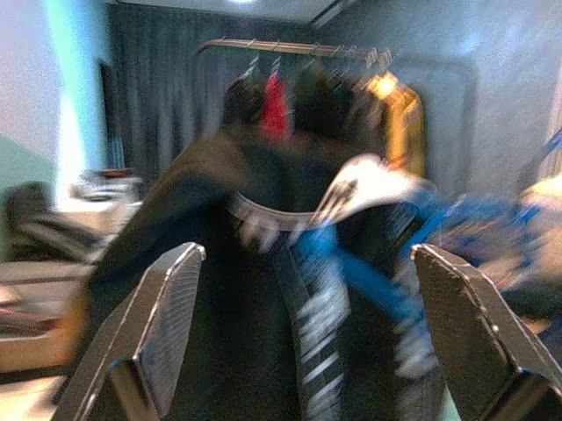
| spatial distance the surface at (548, 367) to the surface at (370, 96) | 875 millimetres. |
| the surface at (479, 314) depth estimate | 75 millimetres. |
| more distant: the surface at (370, 96) or the surface at (129, 369) | The surface at (370, 96). |
| the surface at (468, 306) camera depth | 79 millimetres. |
